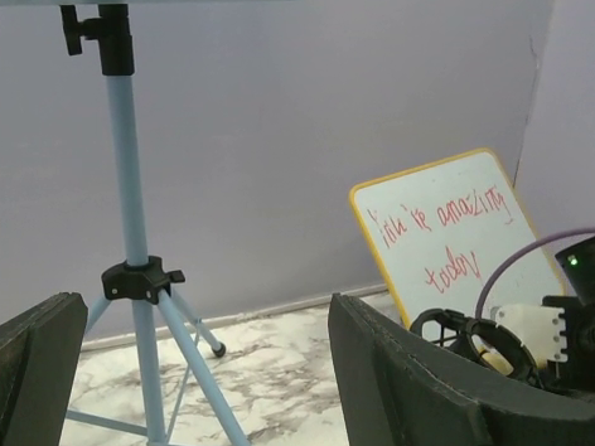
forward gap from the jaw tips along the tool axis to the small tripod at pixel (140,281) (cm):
16
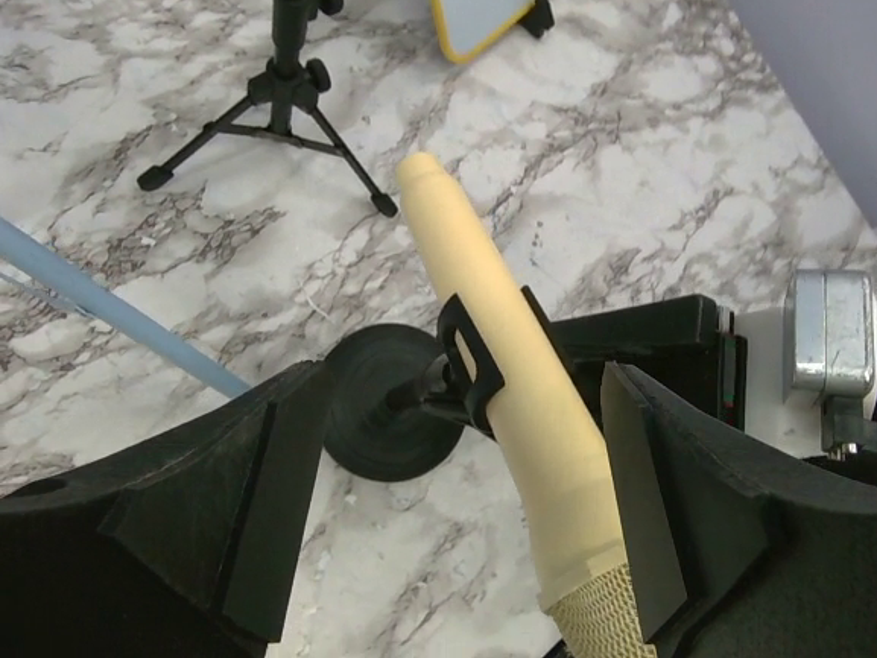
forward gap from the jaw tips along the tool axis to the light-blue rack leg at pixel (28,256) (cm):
9
